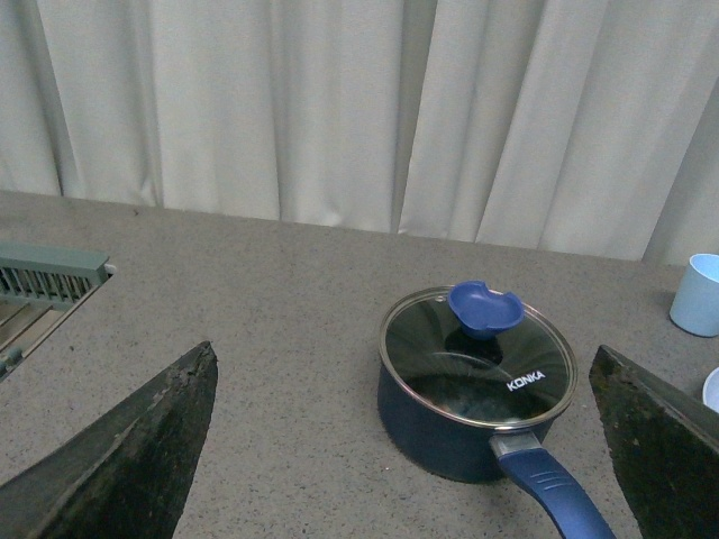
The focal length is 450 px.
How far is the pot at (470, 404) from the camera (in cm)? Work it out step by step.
Real span ≈ 14.7 cm
Opposite edges: (393, 440), (569, 402)
Span in pixels = √((569 - 393)² + (440 - 402)²) = 180 px
Depth = focal length × real span / span in pixels = 450 × 14.7 / 180 = 36.8 cm
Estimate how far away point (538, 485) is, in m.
0.285
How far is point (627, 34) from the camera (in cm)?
54.6
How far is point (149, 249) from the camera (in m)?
0.648
